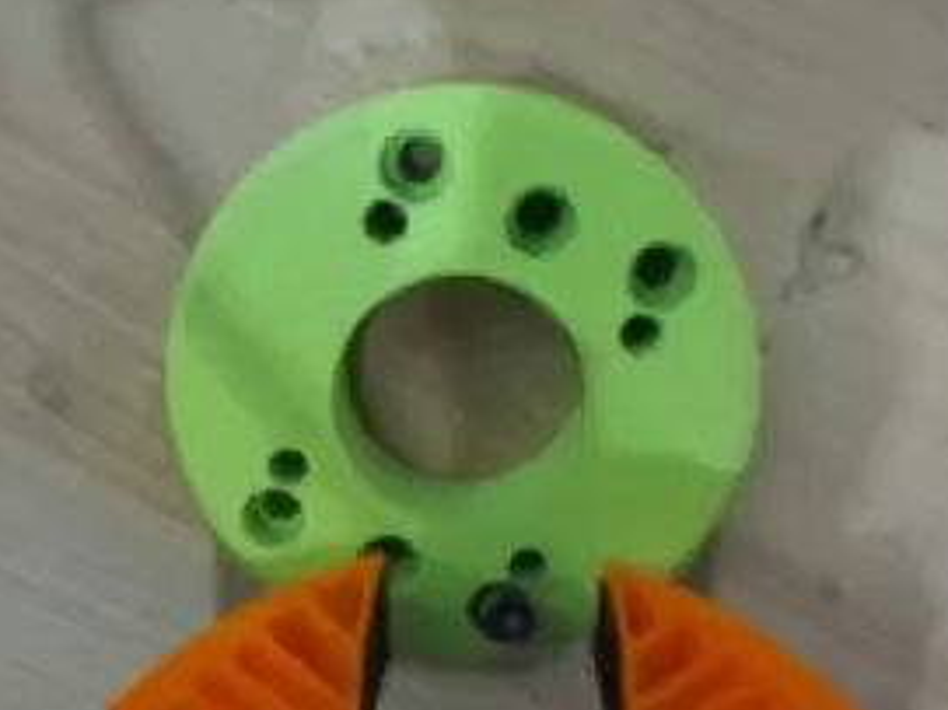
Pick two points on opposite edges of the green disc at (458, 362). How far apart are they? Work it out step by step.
Real span ≈ 8.5 cm
Edges: (204, 232), (724, 498)
Span in pixels = sqrt((724 - 204)^2 + (498 - 232)^2) = 584 px
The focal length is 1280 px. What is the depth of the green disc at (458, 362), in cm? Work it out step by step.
Distance = focal length * real span / span in pixels = 1280 * 8.5 / 584 = 18.6 cm
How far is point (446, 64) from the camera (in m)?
0.189
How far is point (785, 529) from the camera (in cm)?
21.4
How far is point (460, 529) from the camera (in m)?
0.198
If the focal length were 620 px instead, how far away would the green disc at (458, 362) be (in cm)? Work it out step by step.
Distance = focal length * real span / span in pixels = 620 * 8.5 / 584 = 9.0 cm
